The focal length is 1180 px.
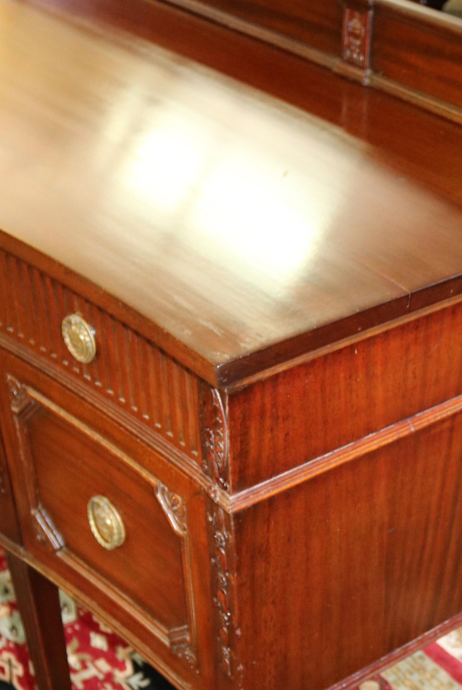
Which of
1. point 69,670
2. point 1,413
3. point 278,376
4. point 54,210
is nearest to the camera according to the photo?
point 278,376

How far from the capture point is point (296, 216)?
135 cm

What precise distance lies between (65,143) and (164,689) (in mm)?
1153

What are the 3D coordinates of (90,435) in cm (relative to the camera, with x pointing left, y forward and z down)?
(17, 142, 11)

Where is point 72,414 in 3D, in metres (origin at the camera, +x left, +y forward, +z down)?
(0.19, 1.44, 0.08)

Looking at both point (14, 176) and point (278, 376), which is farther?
point (14, 176)

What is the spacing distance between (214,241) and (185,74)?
55 cm

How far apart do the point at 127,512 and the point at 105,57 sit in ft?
2.50

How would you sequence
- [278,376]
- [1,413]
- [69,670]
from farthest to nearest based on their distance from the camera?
[69,670]
[1,413]
[278,376]

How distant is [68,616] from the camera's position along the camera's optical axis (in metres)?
2.45

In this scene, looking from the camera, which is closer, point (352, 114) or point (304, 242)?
point (304, 242)

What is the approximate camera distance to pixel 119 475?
1405 millimetres

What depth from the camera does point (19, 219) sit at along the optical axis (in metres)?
1.35

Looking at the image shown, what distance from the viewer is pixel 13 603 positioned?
8.06 feet

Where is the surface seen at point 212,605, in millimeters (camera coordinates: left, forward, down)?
(21, 1304, 290)

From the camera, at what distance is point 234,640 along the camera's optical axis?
4.20 feet

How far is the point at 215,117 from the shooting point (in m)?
1.61

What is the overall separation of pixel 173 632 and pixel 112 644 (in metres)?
0.99

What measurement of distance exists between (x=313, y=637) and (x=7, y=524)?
55cm

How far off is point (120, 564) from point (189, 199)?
46 cm

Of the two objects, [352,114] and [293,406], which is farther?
[352,114]

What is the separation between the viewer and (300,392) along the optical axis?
1.18m

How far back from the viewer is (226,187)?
141cm
